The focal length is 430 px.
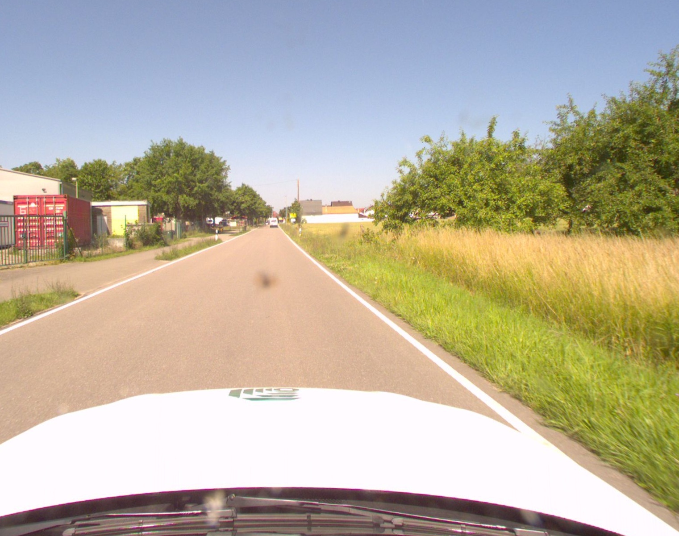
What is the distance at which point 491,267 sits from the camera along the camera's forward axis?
927cm

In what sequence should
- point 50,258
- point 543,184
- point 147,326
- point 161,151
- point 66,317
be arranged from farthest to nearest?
point 161,151 > point 543,184 > point 50,258 > point 66,317 > point 147,326

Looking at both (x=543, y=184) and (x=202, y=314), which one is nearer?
(x=202, y=314)

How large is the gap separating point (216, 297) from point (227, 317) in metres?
1.89

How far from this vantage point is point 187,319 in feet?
22.1

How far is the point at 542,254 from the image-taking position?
25.1 feet

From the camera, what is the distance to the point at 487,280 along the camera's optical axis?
946cm

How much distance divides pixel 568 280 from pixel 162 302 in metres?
6.77

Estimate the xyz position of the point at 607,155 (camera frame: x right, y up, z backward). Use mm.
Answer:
(10666, 4694, -19897)

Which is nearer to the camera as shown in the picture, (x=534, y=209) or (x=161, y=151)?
(x=534, y=209)

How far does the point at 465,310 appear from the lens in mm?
6905

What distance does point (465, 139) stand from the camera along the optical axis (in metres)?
18.4

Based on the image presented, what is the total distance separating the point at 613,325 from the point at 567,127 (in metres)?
16.5

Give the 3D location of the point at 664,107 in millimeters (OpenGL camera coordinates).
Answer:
(11992, 6113, -18615)

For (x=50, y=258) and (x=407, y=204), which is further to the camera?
(x=407, y=204)

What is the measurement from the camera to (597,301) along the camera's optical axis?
21.1ft

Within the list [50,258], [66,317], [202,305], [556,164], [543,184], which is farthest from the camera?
[556,164]

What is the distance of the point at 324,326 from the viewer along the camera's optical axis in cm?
657

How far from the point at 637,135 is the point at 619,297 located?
49.3ft

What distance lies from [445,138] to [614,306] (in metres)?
13.4

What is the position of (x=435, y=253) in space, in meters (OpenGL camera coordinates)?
(2.37, 0.41, -12.10)

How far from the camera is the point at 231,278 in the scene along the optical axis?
1178 centimetres

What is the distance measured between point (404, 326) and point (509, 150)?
13.6 metres
